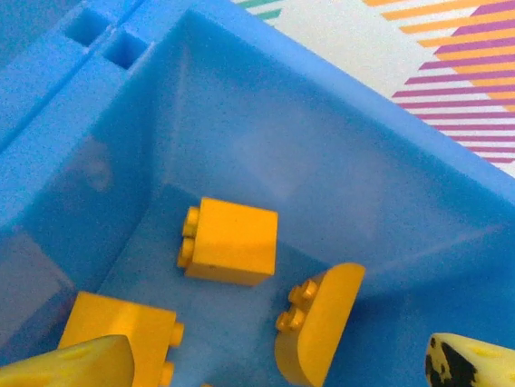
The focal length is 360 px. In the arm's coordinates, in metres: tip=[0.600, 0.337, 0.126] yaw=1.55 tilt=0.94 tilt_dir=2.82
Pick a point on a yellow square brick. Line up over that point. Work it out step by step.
Yellow square brick: pixel (229, 243)
Spot straight below the gripper: (207, 366)
Gap right in the picture ≈ 0.000 m
Gap up in the picture ≈ 0.052 m
Picture right, in the arm's axes = (cos(yaw), sin(yaw)) = (cos(1.55), sin(1.55)) = (0.021, 1.000)
Picture up, in the arm's axes = (-sin(yaw), cos(yaw)) = (-1.000, 0.021)
Move = gap right × picture right + gap up × picture up = 0.000 × (0.021, 1.000) + 0.052 × (-1.000, 0.021) = (-0.052, 0.001) m
New position = tip + move = (0.600, 0.337) + (-0.052, 0.001) = (0.548, 0.338) m
Distance to move = √((-0.052)² + 0.001²) = 0.052 m
Lined up already (within 0.02 m)? 0.052 ≥ 0.02, so no
